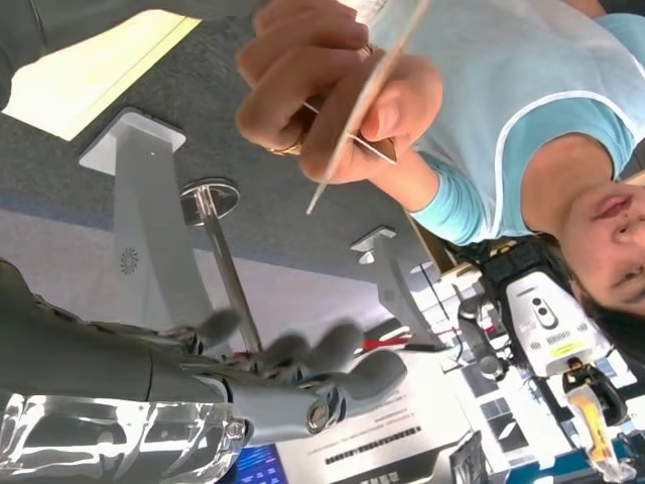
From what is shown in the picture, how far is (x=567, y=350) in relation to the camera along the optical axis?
1.681 metres

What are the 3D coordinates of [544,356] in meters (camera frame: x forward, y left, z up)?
(1.711, -0.844, -0.437)

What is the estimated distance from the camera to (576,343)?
166.8cm

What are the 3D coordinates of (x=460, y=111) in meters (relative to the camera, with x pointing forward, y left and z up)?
(0.672, -0.206, 0.197)

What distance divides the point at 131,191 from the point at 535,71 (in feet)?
3.941

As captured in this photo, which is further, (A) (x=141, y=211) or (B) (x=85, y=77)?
(A) (x=141, y=211)

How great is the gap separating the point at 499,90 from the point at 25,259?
2126mm

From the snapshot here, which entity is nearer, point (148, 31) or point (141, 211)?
point (148, 31)

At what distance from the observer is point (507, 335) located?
6.123 feet

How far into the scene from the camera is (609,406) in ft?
5.427

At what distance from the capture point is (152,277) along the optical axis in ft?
4.170

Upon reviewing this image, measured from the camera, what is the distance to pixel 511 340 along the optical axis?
1.819 meters

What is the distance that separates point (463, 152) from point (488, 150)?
1.38 inches

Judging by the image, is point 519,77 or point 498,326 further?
point 498,326

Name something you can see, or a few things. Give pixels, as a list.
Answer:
- ID card (361, 96)

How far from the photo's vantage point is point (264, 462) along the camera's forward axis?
690.2 centimetres

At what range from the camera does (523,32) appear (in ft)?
2.166

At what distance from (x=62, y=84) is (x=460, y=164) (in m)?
0.553
